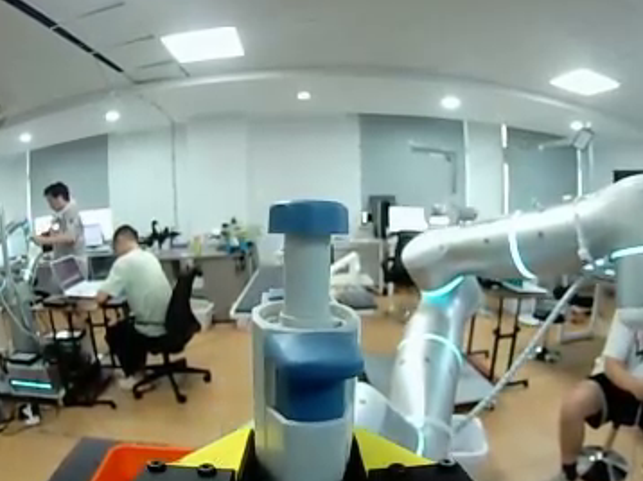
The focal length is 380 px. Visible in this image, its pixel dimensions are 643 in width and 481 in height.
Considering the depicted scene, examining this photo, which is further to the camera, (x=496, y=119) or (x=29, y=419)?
(x=496, y=119)

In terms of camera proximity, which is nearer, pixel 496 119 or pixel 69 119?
pixel 69 119

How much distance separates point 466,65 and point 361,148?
2.261m

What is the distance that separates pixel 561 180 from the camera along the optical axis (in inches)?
225.22

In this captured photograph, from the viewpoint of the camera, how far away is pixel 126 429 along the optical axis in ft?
6.116

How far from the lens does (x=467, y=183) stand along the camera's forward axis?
18.592 feet

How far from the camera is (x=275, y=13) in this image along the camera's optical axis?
2.398 meters

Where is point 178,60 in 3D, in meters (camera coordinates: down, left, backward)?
(-1.622, 1.206, -2.917)

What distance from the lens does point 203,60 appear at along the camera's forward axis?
10.366ft

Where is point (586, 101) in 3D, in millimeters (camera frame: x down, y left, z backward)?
(-1926, -3433, -3856)

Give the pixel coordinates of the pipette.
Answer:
[306, 395]

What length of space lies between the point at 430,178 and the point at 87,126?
16.275 feet

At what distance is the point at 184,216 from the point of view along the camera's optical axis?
5.258 metres

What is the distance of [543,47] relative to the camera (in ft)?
8.544

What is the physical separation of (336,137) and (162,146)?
2.519 metres

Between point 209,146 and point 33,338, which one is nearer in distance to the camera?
point 33,338

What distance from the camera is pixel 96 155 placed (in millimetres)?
5101

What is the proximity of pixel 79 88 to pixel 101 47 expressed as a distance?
108.7 cm
